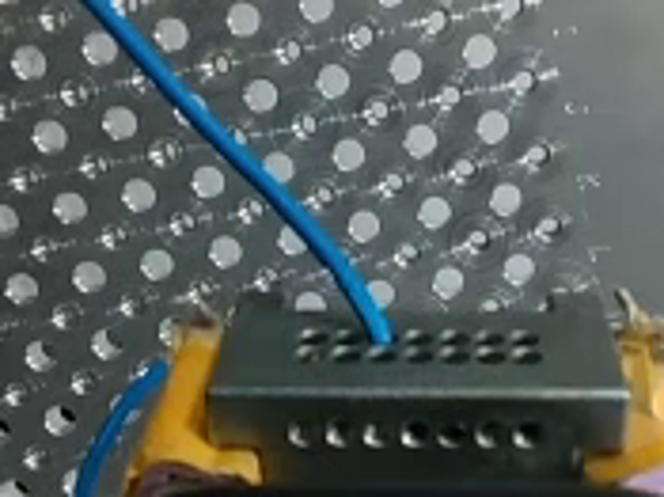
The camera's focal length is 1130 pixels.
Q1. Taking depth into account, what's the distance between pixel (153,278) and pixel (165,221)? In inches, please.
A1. 0.7 inches.

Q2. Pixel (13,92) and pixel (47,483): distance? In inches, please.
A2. 4.5 inches.

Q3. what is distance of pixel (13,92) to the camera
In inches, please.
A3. 12.7 inches.

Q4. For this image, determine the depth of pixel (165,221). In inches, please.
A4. 12.8 inches.

